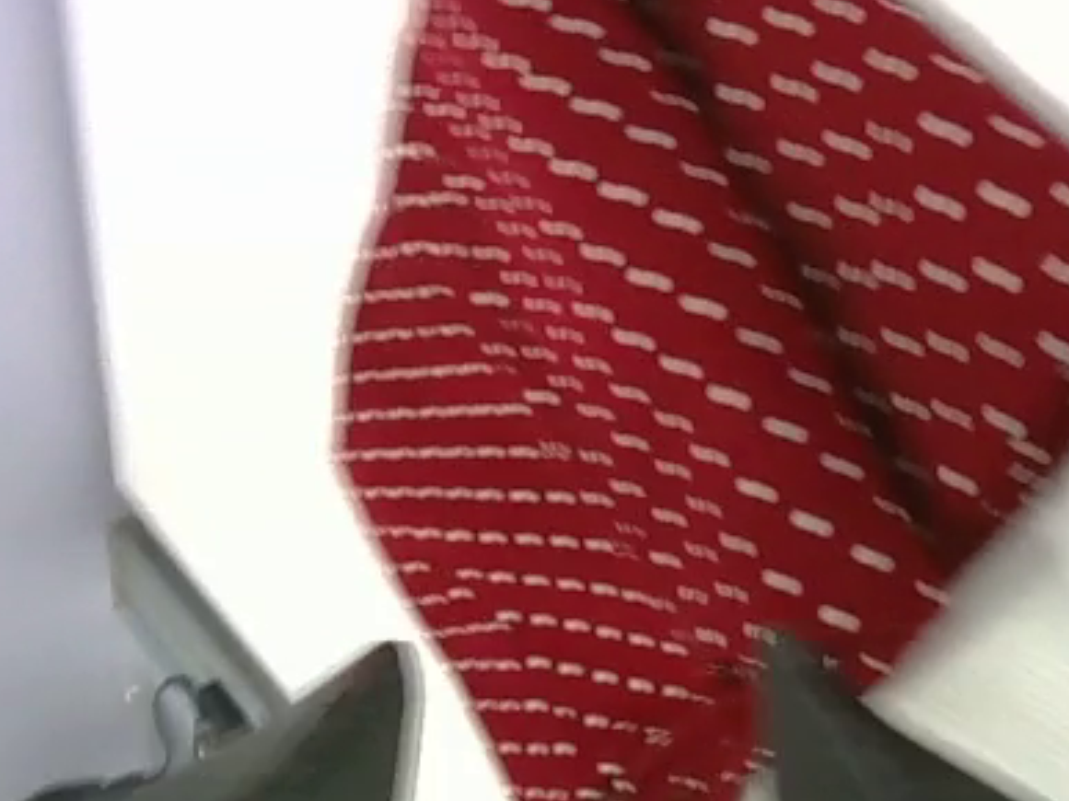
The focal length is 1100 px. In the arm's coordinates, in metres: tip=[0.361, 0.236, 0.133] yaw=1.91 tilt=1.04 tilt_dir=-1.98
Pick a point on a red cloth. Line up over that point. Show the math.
Red cloth: at (744, 307)
Spot straight below the gripper: (978, 539)
Offset right in the picture: about -0.044 m
Offset up in the picture: about 0.042 m
Picture right, in the arm's axes = (cos(yaw), sin(yaw)) = (cos(1.91), sin(1.91)) = (-0.333, 0.943)
Picture up, in the arm's axes = (-sin(yaw), cos(yaw)) = (-0.943, -0.333)
Move = offset right * picture right + offset up * picture up = -0.044 * (-0.333, 0.943) + 0.042 * (-0.943, -0.333) = (-0.025, -0.055) m
New position = tip + move = (0.361, 0.236) + (-0.025, -0.055) = (0.336, 0.181) m
Length of the move = sqrt((-0.025)^2 + (-0.055)^2) = 0.060 m
Lined up already (within 0.02 m)? 0.060 >= 0.02, so no
